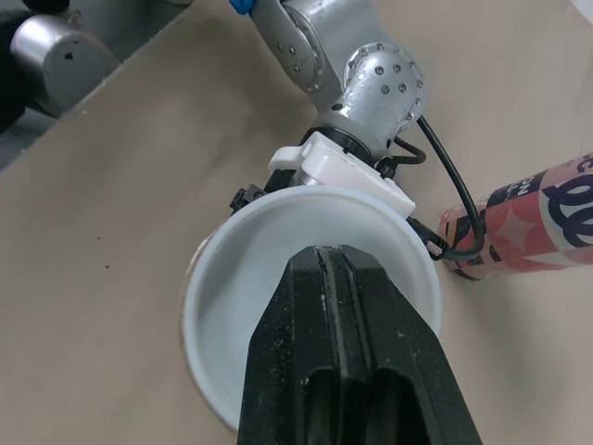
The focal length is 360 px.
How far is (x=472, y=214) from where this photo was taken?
0.750 feet

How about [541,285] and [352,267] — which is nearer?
[352,267]

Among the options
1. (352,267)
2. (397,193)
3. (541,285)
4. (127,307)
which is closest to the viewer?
(352,267)

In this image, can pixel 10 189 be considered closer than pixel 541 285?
Yes

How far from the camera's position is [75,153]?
0.205 metres

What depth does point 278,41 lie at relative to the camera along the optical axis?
0.213m

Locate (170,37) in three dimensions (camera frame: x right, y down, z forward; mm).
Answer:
(-86, -124, 238)

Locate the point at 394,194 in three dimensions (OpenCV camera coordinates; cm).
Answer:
(3.9, -1.2, 14.9)

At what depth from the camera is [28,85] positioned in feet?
0.839

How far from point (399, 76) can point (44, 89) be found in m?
0.237

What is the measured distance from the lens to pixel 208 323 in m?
0.092

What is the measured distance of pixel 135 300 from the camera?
19.9 cm

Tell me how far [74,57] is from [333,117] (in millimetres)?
197

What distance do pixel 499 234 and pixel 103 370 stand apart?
25.2 centimetres

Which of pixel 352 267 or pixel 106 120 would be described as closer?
pixel 352 267

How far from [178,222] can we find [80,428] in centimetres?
11.6

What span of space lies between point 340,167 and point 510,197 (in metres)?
0.143

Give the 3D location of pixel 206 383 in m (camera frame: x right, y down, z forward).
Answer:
(-0.021, 0.036, 0.082)

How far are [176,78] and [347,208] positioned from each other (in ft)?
0.623

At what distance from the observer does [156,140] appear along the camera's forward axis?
0.222 meters

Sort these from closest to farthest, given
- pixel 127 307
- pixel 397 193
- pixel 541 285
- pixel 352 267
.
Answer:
pixel 352 267 < pixel 397 193 < pixel 127 307 < pixel 541 285

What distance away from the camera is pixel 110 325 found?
192mm

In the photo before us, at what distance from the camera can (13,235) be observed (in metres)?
0.185
